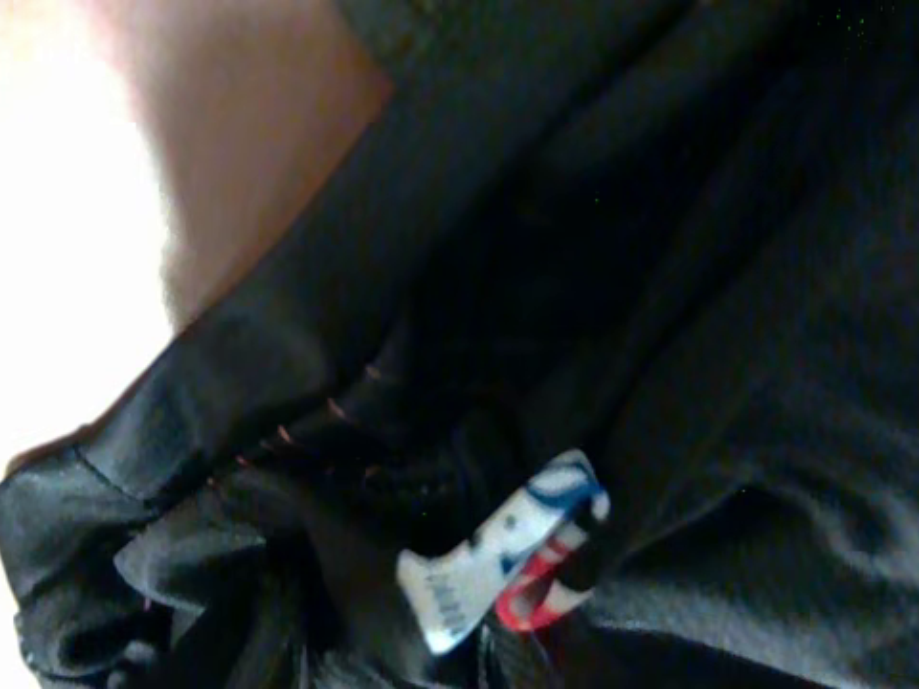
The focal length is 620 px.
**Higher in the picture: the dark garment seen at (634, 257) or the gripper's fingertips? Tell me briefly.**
In the picture, the dark garment seen at (634, 257) appears higher than the gripper's fingertips.

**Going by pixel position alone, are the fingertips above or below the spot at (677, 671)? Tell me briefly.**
The fingertips appear above the spot at (677, 671) in the frame.

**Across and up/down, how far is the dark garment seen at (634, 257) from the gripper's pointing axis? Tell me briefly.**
You'd move 3.4 centimeters right and 4.7 centimeters up.

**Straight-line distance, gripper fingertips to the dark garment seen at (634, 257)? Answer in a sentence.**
The dark garment seen at (634, 257) is located 5.8 centimeters from the end effector's fingertips.

